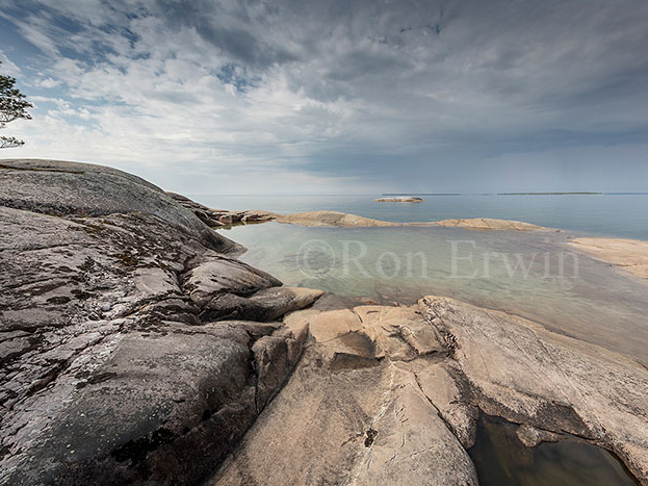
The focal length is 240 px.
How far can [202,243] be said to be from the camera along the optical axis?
11.7 meters

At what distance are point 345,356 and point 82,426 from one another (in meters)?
4.16

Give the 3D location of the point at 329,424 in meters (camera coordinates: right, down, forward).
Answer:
(0.10, 2.95, 3.90)

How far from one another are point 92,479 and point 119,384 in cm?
89

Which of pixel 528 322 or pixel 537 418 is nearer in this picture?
pixel 537 418

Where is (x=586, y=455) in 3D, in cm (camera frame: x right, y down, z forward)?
(395, 320, 343)

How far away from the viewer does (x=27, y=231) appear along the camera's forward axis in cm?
493

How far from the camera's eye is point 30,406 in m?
2.63

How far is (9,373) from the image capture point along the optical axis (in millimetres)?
2838

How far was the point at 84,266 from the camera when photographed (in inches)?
189

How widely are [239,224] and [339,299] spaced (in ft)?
85.5

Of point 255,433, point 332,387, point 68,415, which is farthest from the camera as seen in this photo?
point 332,387

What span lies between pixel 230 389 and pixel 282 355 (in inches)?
54.8

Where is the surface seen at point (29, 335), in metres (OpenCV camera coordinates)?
(-3.77, 1.20, 3.27)

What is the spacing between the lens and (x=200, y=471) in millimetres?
3097

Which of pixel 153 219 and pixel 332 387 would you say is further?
pixel 153 219

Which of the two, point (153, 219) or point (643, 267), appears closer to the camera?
point (153, 219)

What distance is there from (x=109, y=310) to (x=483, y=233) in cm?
2890

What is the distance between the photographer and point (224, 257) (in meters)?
8.45

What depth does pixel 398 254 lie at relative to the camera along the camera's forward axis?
1653cm

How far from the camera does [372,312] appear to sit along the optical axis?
23.7 ft

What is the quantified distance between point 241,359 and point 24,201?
302 inches

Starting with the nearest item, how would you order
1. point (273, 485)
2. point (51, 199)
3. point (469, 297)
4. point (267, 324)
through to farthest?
point (273, 485), point (267, 324), point (51, 199), point (469, 297)
